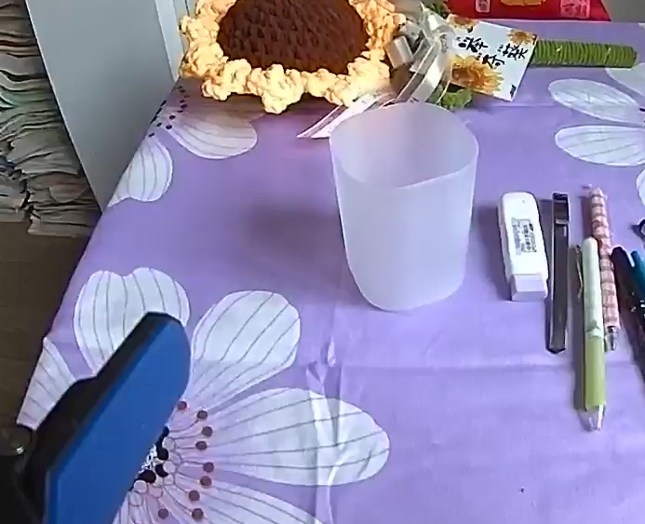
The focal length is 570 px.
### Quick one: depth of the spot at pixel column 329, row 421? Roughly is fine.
The spot at pixel column 329, row 421 sits about 28 cm away.

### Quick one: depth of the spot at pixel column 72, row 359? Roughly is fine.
The spot at pixel column 72, row 359 sits about 32 cm away.

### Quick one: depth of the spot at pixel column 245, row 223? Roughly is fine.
The spot at pixel column 245, row 223 sits about 39 cm away.

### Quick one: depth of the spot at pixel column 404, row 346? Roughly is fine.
The spot at pixel column 404, row 346 sits about 31 cm away.

